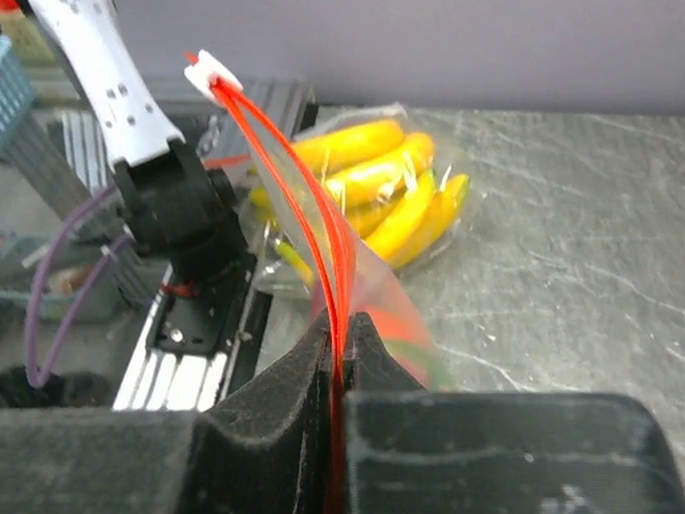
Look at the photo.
**Question:** How far does point [591, 137] lie from the point of view of this shot, in centimeters?
**Answer:** Around 59.8cm

**Question:** If you stretched a string from point [629, 86] straight to point [552, 287], how long would it be, in centimeters?
**Answer:** Around 30.9cm

**Question:** From the camera's point of view, is point [648, 268] or point [482, 118] farther away?
**Answer:** Point [482, 118]

**Question:** Is point [65, 512] farther from the camera than point [629, 86], or is it the other way around?
**Answer:** Point [629, 86]

**Question:** Depth of point [649, 17] from the viewer, in centimeters?
**Answer:** Around 54.8cm

**Question:** How distant is point [591, 137] from point [649, 17], in centimeters?
**Answer:** Around 13.7cm

**Question:** Guess how far point [552, 287] is from the lens. Report lengths in centimeters.
**Answer:** Around 49.1cm

